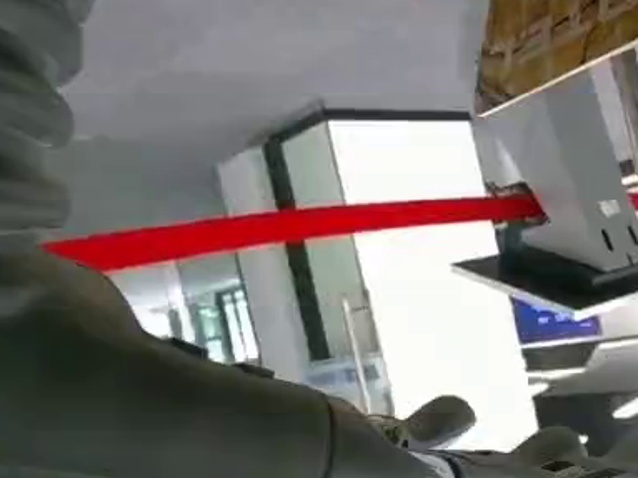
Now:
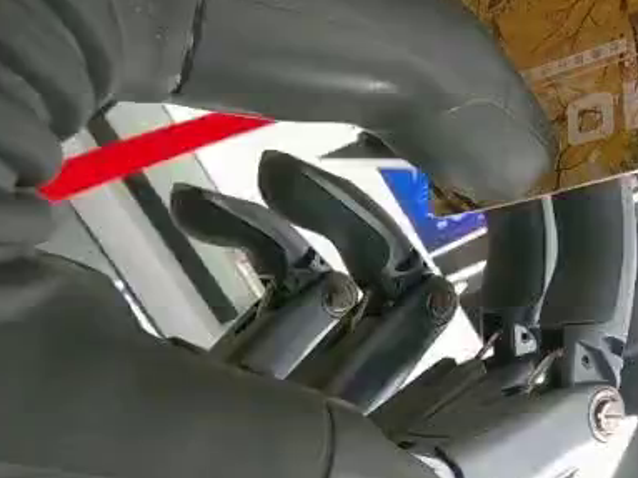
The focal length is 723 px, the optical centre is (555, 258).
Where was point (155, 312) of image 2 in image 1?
[259, 328]
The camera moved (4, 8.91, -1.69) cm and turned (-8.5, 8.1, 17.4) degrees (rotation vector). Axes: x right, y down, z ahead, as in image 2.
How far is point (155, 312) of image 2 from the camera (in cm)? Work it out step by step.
Same point in image 1: (259, 328)
Lens distortion: small
With the camera's turn undone = (259, 328) rotated by (8.5, -8.1, -17.4) degrees = (159, 329)
Disparity in y = 329 - 312 = 17 px
Pixels from centre = 329 - 258 = 71 px
Depth = (focal length * move down - pixels from centre * move ahead) / disparity = (723 * 8.91 - 71 * (-1.69)) / 17 = (6441.93 - (-119.99)) / 17 = 6561.92 / 17 = 386.0 cm
